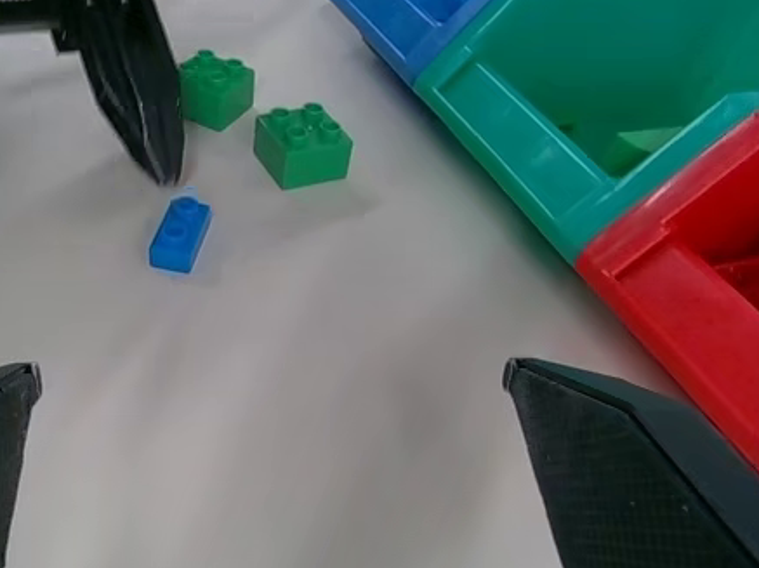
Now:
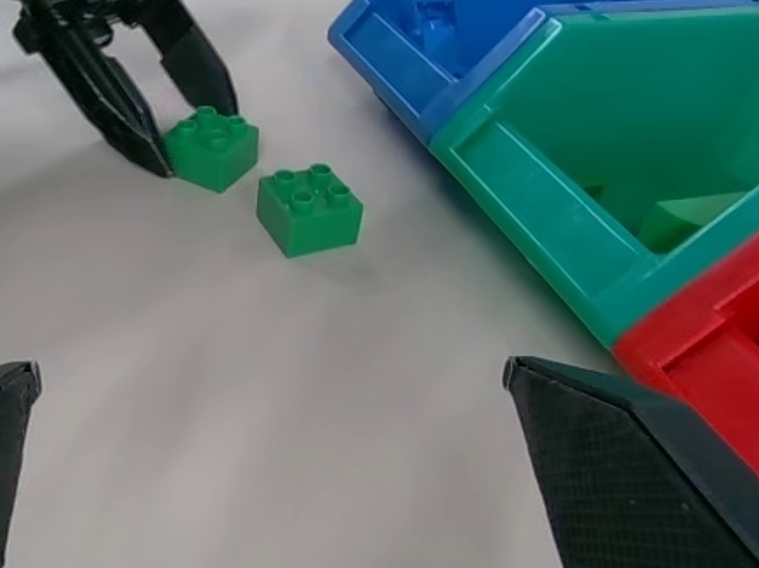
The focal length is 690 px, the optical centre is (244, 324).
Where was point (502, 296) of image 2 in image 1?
[479, 223]
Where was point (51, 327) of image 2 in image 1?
[69, 250]
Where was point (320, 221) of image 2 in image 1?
[313, 156]
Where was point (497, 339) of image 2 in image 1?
[472, 262]
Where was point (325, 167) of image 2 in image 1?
[317, 105]
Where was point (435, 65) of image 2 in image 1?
[420, 10]
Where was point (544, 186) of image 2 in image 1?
[518, 120]
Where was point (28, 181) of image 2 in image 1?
[39, 121]
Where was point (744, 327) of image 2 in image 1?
[685, 239]
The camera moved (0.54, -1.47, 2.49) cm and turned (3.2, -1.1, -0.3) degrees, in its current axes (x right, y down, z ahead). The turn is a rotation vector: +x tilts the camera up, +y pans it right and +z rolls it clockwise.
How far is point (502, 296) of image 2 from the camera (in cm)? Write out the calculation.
Same point in image 1: (479, 223)
Lens distortion: small
With the camera's turn undone = (479, 223) rotated by (-3.2, 1.1, 0.3) degrees = (493, 263)
Parallax in y = 263 − 296 = -33 px
Pixels from centre = 263 − 324 = -61 px
Depth = (focal length × move down − pixels from centre × move ahead) / parallax = (690 × (-1.47) − (-61) × 2.49) / (-33) = (-1014.3 − (-151.89)) / (-33) = -862.41 / (-33) = 26.1 cm
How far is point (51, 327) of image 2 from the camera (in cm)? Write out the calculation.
Same point in image 1: (69, 250)
Lens distortion: small
With the camera's turn undone = (69, 250) rotated by (-3.2, 1.1, 0.3) degrees = (84, 288)
Parallax in y = 288 − 327 = -39 px
Pixels from centre = 288 − 324 = -36 px
Depth = (focal length × move down − pixels from centre × move ahead) / parallax = (690 × (-1.47) − (-36) × 2.49) / (-39) = (-1014.3 − (-89.64)) / (-39) = -924.66 / (-39) = 23.7 cm
